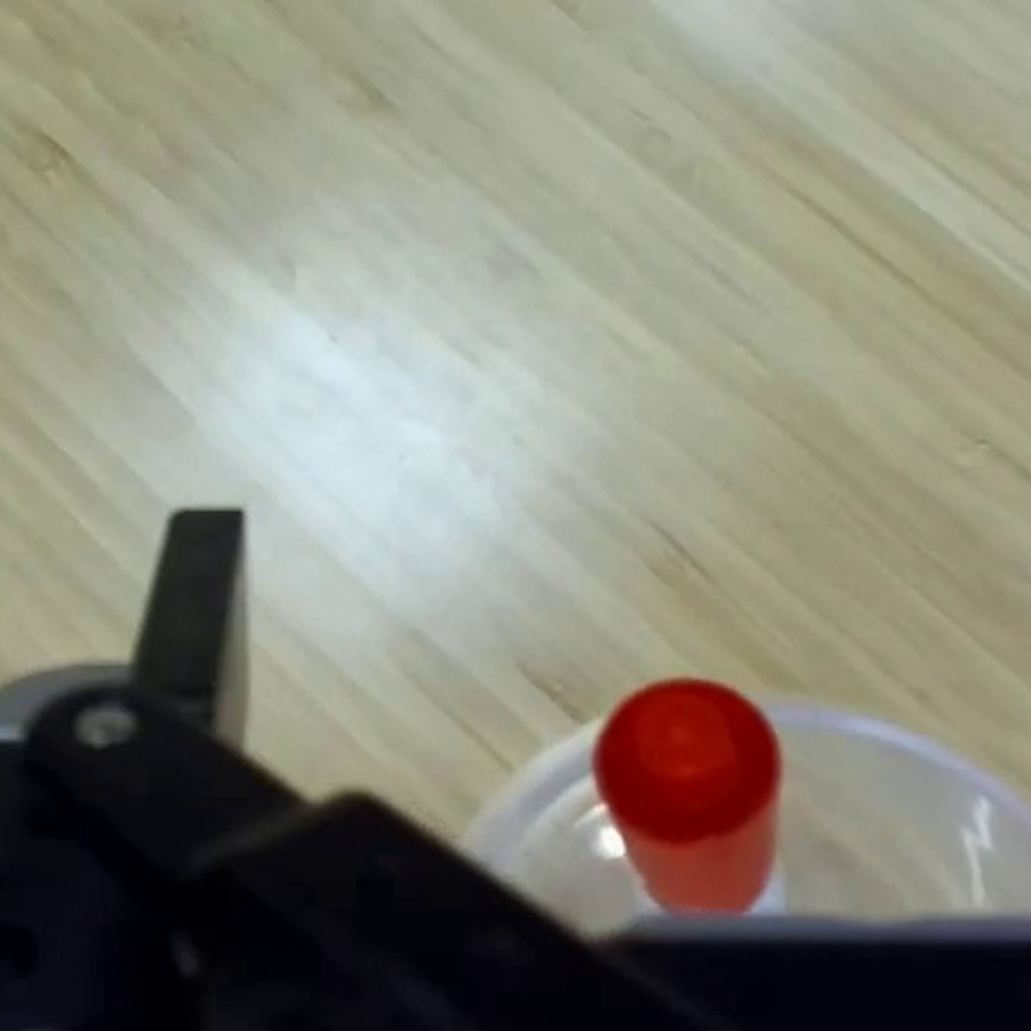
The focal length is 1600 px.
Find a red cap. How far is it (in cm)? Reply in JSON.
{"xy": [686, 745], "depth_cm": 15.9}
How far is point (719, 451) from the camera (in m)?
0.312
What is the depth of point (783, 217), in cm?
32.1
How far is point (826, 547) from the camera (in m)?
0.305
